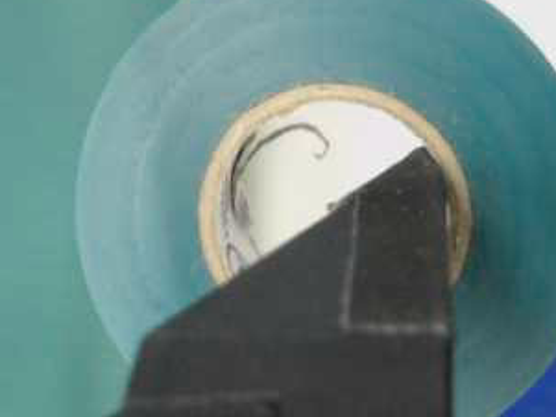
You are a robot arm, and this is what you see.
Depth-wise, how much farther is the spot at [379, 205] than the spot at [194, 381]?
0.039 m
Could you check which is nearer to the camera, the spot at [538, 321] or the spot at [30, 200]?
the spot at [538, 321]
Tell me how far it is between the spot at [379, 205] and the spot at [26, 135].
0.121 m
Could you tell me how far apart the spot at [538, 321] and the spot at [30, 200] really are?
0.108 m
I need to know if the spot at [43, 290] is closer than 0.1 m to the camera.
no
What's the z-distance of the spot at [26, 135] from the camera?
0.227 m
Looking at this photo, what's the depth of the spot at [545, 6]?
0.250 m
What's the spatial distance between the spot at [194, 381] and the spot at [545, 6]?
0.187 m
